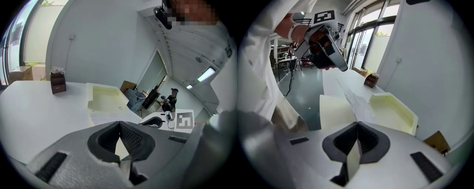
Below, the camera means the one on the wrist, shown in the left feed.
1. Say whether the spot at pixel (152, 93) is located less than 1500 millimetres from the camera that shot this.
no
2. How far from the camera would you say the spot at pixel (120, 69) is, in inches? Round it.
Estimated at 48 inches.
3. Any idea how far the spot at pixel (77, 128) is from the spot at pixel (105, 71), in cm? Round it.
Somewhere around 108 centimetres.
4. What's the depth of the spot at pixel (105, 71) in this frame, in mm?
I'd say 1069 millimetres.
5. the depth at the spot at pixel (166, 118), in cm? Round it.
That's 16 centimetres.
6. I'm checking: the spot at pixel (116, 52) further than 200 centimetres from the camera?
no
